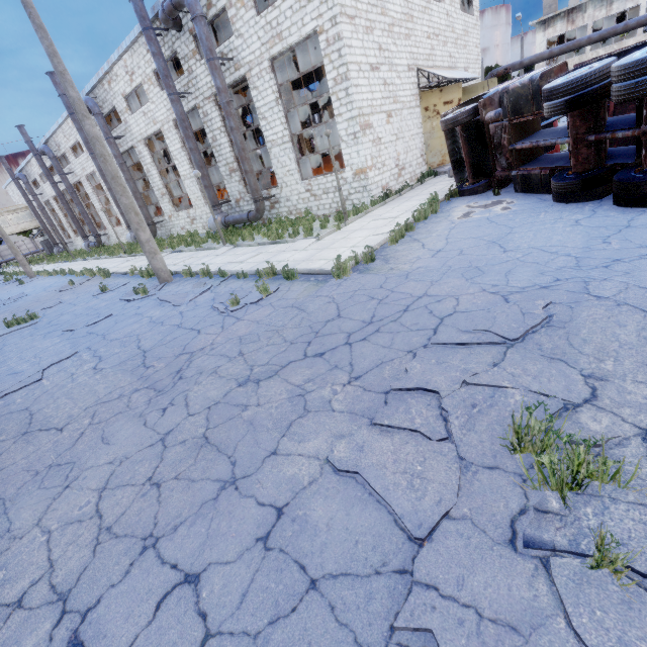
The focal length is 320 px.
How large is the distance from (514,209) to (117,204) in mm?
30420

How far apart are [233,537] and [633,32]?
79.1m

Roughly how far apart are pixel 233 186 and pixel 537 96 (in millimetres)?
16217

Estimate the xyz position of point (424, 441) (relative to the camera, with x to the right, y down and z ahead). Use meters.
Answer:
(0.90, 1.05, 2.89)

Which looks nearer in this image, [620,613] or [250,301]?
[620,613]

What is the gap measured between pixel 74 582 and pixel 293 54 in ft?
61.0

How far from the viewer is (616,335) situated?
3453 millimetres

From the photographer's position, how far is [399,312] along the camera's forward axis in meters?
5.21

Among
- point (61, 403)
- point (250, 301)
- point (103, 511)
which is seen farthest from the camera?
point (250, 301)

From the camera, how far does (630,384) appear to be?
291 cm

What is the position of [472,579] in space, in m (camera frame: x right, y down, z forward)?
(0.88, 1.52, 1.92)

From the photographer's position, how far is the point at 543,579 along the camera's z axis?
1.86m

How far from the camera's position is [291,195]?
57.2 ft

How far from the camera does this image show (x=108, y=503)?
3.23 metres

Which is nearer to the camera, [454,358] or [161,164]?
[454,358]

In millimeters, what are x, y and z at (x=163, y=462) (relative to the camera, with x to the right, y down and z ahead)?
(-1762, 1528, 3557)

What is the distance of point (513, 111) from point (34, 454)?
12715 mm

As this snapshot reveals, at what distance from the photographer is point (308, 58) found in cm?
2917

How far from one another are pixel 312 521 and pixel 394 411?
4.20ft

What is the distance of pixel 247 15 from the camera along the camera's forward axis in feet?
45.9

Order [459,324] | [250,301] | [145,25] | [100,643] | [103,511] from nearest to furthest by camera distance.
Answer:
[100,643]
[103,511]
[459,324]
[250,301]
[145,25]

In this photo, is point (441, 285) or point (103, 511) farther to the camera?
point (441, 285)

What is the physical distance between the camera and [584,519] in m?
2.07
